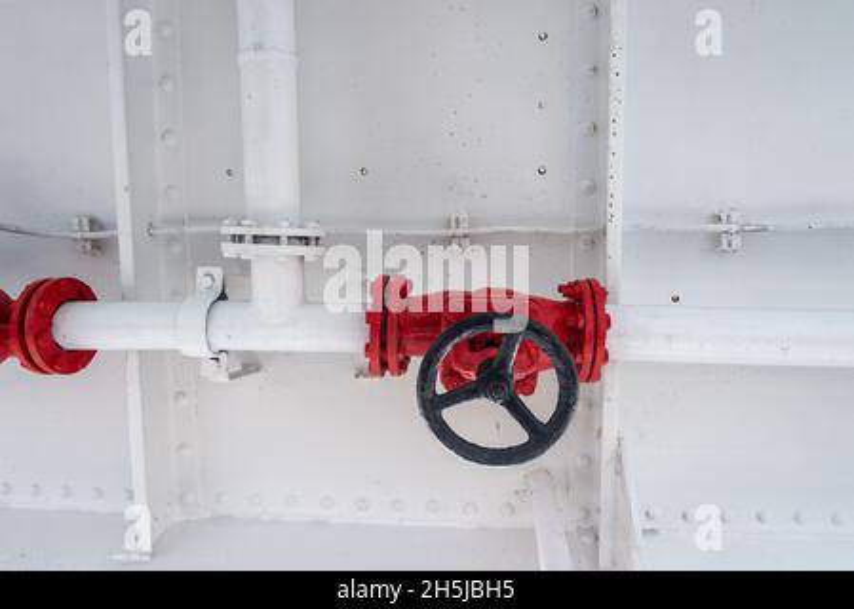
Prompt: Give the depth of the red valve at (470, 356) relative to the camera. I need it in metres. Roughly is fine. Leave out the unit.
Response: 0.91

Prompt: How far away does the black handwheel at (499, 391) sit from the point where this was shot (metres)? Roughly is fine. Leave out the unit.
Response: 0.86

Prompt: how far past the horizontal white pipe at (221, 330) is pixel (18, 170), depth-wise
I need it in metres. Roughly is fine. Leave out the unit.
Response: 0.22

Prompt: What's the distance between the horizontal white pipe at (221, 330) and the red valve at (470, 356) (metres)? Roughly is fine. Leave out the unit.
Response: 0.37

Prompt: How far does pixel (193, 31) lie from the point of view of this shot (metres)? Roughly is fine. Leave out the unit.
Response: 1.17

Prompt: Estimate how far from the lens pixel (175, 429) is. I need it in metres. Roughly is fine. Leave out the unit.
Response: 1.23

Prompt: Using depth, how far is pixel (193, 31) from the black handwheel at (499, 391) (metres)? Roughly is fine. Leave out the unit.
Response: 0.79

